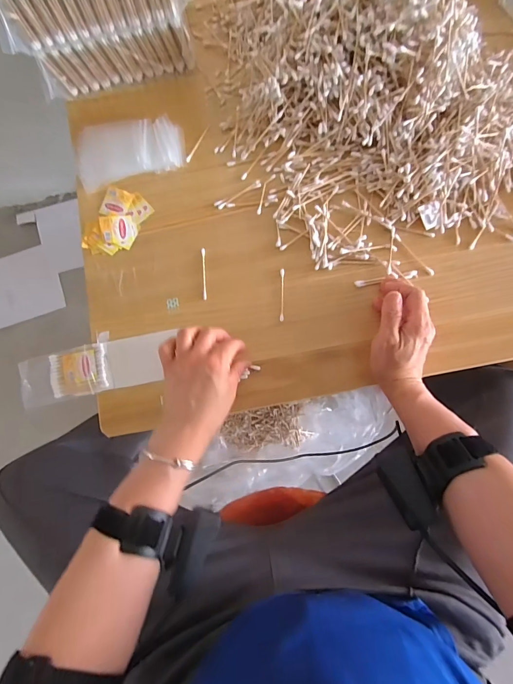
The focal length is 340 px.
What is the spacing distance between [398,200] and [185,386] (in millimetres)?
370

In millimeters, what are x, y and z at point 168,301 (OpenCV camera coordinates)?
(-119, -54, 461)

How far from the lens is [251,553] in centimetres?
40.4

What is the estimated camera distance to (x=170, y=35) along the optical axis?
0.471 metres

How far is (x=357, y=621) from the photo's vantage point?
1.042ft

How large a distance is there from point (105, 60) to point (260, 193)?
0.959 feet

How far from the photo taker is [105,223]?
18.77 inches

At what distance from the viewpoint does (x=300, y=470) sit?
2.346 ft

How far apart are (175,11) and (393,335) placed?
49.6 cm

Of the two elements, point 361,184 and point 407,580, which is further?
point 361,184

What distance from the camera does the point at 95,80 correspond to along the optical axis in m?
0.506

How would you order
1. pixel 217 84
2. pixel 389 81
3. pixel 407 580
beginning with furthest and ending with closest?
pixel 217 84 > pixel 389 81 > pixel 407 580

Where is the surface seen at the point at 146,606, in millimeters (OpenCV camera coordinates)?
(-93, 223, 288)

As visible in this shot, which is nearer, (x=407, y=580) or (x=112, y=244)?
(x=407, y=580)

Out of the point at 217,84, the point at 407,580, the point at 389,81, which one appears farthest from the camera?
the point at 217,84

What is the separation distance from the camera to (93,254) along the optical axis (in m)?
0.476

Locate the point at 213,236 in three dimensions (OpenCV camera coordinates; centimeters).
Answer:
(-5.9, -14.6, 47.1)

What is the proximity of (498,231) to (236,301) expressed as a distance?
0.361m

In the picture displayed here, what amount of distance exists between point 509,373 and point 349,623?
378 millimetres

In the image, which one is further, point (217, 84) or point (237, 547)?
point (217, 84)

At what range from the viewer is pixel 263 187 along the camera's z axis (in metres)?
0.479

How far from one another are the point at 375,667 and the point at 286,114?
0.615m

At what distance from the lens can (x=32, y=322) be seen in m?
1.021
